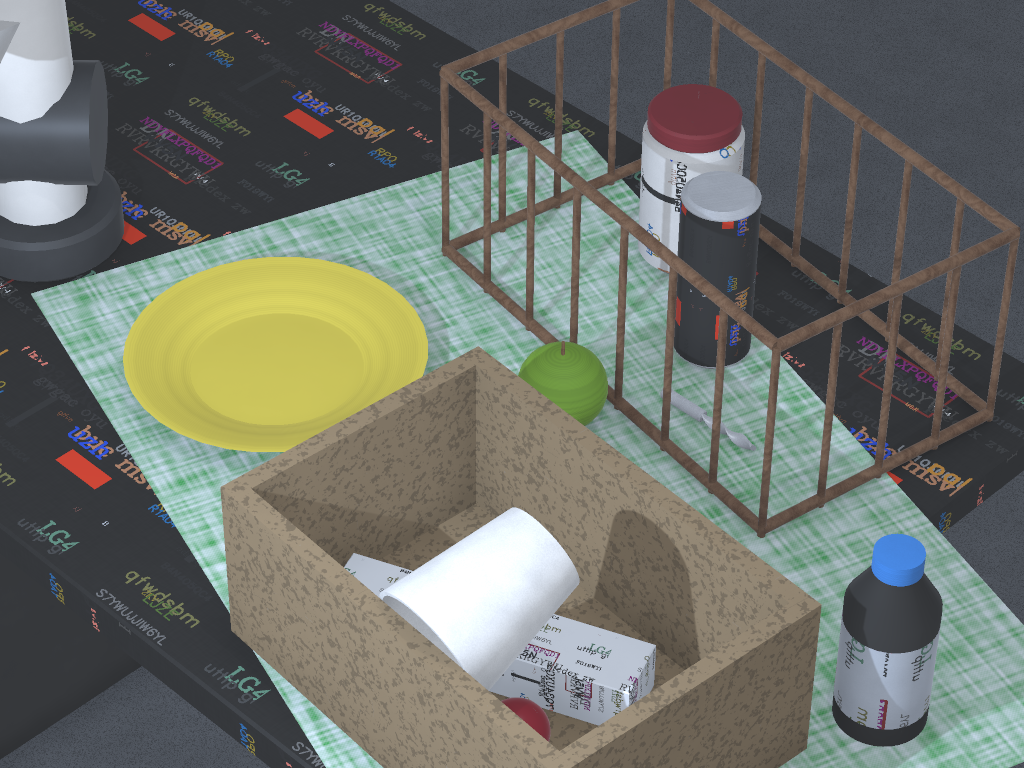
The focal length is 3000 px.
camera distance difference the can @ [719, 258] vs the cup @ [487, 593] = 31 cm.
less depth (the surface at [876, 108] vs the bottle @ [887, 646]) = The bottle @ [887, 646].
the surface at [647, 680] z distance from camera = 179 cm.
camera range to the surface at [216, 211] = 217 cm.
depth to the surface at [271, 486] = 178 cm.
